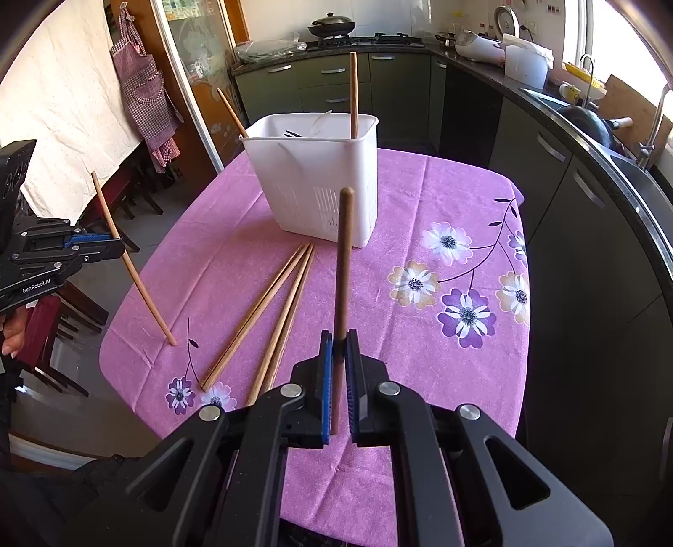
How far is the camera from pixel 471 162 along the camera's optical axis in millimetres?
1062

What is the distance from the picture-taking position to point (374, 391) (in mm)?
82

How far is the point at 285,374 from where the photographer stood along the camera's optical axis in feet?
0.852

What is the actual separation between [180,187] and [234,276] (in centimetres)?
211.1

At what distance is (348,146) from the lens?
0.207 meters

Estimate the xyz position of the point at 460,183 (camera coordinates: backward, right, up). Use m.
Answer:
(-0.391, 0.219, 0.164)

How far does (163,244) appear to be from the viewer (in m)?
0.404

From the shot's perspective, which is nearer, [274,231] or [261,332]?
[261,332]

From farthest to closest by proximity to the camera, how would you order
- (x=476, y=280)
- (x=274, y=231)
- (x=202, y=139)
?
(x=202, y=139)
(x=274, y=231)
(x=476, y=280)

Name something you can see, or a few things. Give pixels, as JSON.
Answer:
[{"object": "darker chopstick", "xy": [343, 260]}]

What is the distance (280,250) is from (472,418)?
32.3 cm

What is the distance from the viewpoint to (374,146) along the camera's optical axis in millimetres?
238

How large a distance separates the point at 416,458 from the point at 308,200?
0.925 feet

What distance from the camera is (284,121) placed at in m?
0.268

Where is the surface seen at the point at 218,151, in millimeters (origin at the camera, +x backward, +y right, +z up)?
(-1264, -666, 730)

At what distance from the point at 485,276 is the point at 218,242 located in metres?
0.391

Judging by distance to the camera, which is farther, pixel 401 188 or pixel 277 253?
pixel 401 188

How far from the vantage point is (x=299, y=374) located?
0.093m
